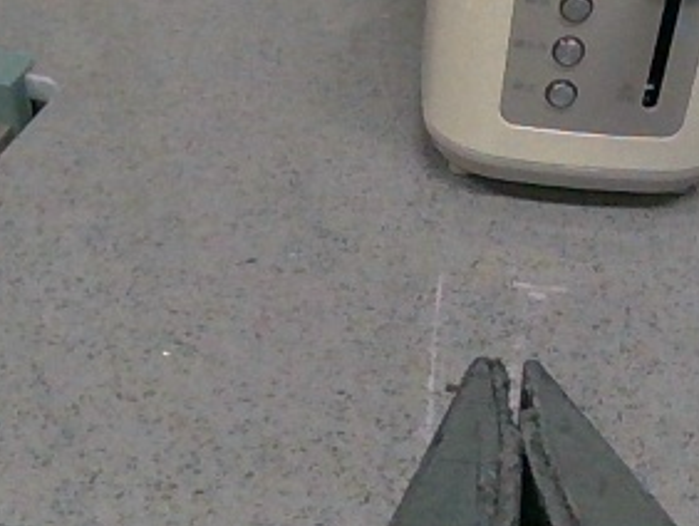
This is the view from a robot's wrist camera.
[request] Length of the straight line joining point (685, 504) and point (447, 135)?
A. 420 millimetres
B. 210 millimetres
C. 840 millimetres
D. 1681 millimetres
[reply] B. 210 millimetres
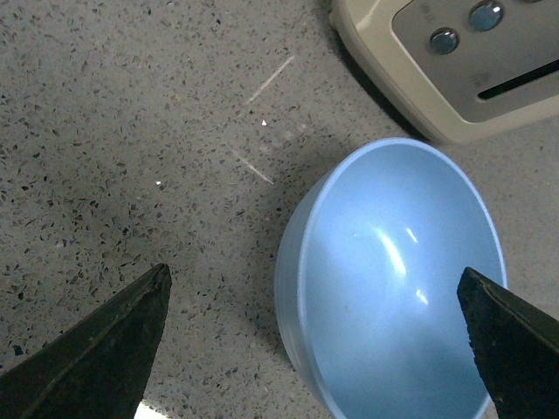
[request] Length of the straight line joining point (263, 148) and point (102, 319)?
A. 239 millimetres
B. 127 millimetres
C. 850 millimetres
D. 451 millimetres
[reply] B. 127 millimetres
